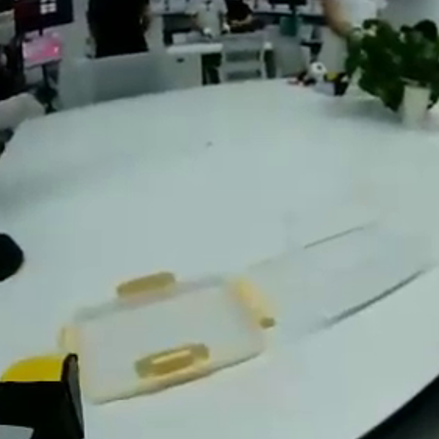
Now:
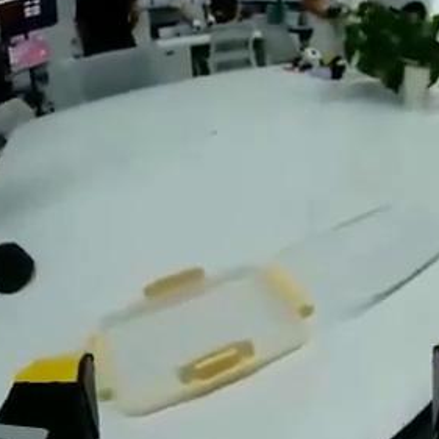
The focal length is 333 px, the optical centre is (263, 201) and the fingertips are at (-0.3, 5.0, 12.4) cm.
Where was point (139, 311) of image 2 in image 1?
[112, 309]
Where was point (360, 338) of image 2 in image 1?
[320, 351]
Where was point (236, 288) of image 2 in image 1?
[206, 295]
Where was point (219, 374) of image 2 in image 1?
[174, 372]
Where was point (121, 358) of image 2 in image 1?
[89, 350]
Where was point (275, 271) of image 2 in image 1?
[244, 283]
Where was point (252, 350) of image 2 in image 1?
[206, 353]
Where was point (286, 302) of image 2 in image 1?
[249, 313]
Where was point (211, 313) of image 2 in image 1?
[178, 316]
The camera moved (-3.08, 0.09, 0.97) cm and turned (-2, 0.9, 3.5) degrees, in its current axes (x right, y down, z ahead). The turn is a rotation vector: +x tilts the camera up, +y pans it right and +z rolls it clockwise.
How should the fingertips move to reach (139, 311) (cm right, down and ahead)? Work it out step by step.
Match in image 1: (112, 309)
Lens distortion: too large to triangulate
Depth by eye ≈ 29.3 cm
Right of the camera ≈ -11.9 cm
Down from the camera ≈ 10.6 cm
From the fingertips = (right, down, depth) - fingertips = (-11.9, 10.6, 29.3) - (-0.3, 5.0, 12.4) = (-11.6, 5.6, 16.9) cm
Would closing now pinch that exact spot? no
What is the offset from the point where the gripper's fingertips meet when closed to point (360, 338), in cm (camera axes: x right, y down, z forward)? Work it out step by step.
Match in image 1: (320, 351)
Lens distortion: too large to triangulate
Depth by eye ≈ 26.3 cm
Right of the camera ≈ 8.4 cm
Down from the camera ≈ 11.9 cm
From the fingertips = (right, down, depth) - fingertips = (8.4, 11.9, 26.3) - (-0.3, 5.0, 12.4) = (8.7, 6.9, 13.9) cm
Would closing now pinch that exact spot? no
